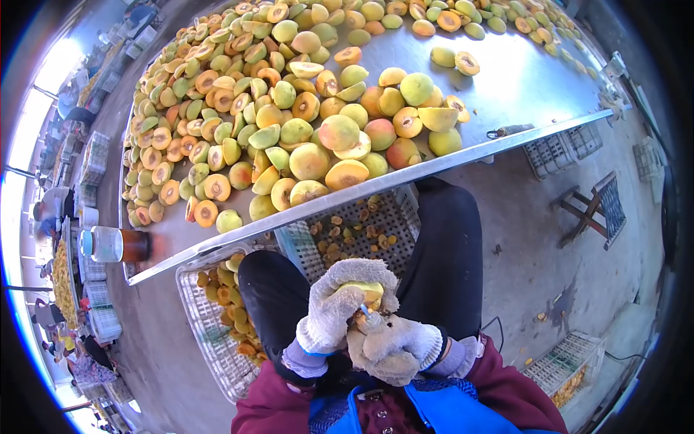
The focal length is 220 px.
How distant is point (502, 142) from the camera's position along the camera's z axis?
1.009 feet

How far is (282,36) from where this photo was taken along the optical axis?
1.308 ft

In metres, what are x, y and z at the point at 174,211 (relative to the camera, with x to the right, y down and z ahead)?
(-0.441, -0.010, 0.472)

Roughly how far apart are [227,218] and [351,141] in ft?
0.925

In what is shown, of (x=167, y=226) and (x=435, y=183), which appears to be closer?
(x=435, y=183)

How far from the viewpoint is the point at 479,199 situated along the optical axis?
0.714m

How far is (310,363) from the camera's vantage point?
9.72 inches

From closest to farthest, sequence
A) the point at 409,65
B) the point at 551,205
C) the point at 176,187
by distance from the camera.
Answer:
the point at 409,65, the point at 176,187, the point at 551,205

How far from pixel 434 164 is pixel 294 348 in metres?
0.343

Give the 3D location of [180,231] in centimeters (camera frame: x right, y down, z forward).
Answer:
(-41.8, 4.2, 47.2)

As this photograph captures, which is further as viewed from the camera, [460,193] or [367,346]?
[460,193]

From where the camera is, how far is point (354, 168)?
33.7 cm

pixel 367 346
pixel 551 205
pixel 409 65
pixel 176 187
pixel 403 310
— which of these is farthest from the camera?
pixel 551 205

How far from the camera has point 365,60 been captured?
42.5 cm

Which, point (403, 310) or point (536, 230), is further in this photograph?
point (536, 230)

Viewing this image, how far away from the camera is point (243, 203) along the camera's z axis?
44.8 cm

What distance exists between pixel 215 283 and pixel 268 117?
0.643m

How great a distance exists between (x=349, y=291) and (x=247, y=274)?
0.287 meters

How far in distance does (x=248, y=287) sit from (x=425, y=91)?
19.21 inches

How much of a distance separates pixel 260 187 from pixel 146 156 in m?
0.423

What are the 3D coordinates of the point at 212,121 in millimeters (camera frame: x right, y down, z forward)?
(-301, -221, 426)

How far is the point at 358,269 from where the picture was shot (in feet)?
0.729

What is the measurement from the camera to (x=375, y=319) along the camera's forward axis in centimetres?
22.4
